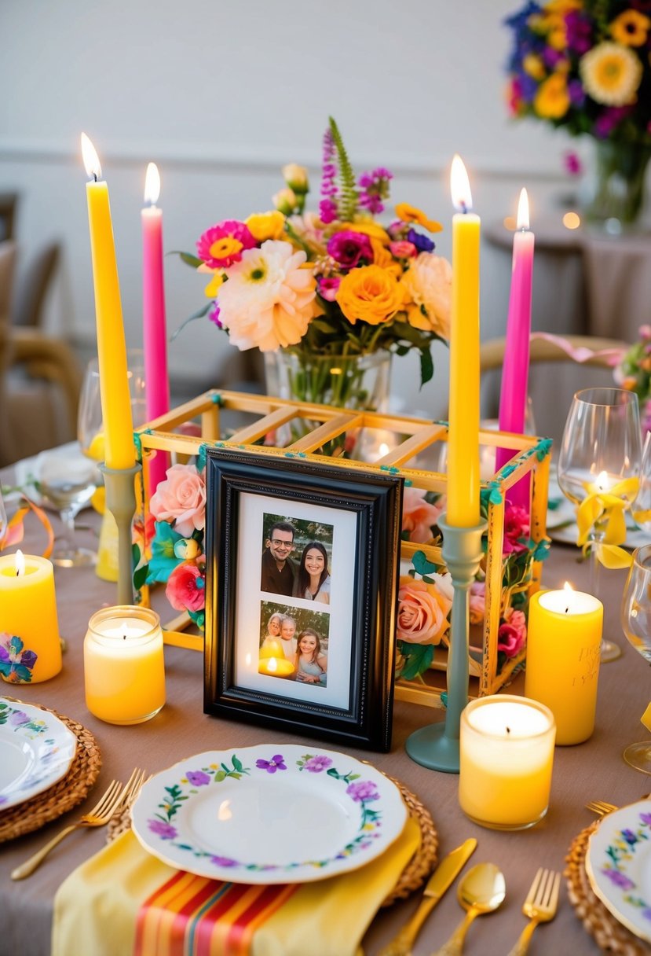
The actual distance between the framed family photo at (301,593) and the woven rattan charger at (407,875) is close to 0.3 m.
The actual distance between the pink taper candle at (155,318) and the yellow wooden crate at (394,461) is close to 0.3 m.
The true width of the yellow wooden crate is 0.4 m.
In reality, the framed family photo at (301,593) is 0.2 m wide.
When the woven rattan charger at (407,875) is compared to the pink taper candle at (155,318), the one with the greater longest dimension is the pink taper candle.
